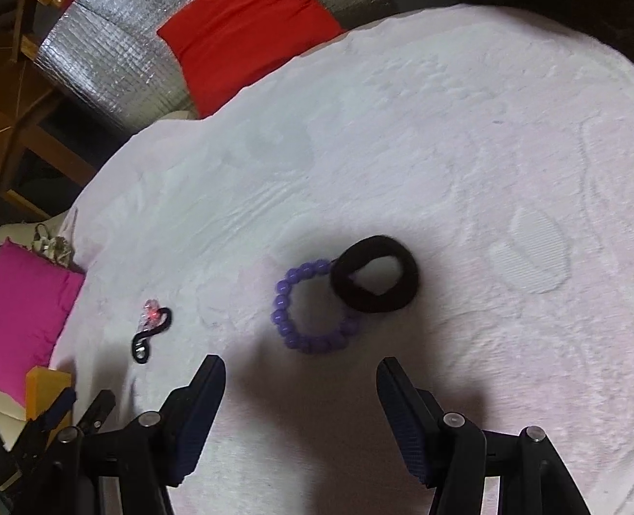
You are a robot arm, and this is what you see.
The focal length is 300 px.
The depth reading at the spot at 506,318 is 0.12 meters.
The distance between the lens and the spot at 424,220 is 0.17 meters.
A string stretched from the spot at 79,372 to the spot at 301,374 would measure 0.40 meters.
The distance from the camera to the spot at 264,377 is 0.17 meters.
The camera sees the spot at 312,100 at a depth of 0.31 meters.
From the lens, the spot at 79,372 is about 0.32 meters away.
